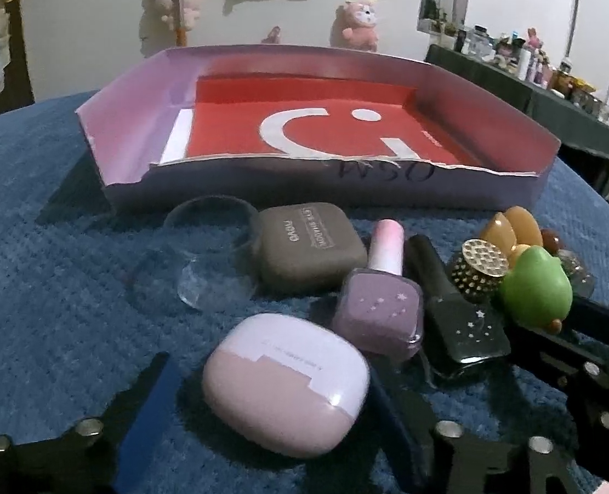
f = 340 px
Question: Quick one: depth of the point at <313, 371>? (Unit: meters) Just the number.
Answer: 0.097

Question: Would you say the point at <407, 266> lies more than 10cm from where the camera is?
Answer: Yep

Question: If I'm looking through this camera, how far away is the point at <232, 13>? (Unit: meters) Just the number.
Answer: 1.121

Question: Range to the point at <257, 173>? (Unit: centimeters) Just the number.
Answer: 16.6

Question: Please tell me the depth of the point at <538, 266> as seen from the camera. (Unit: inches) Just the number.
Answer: 5.4

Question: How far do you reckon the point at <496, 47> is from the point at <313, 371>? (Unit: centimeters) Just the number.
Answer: 192.8

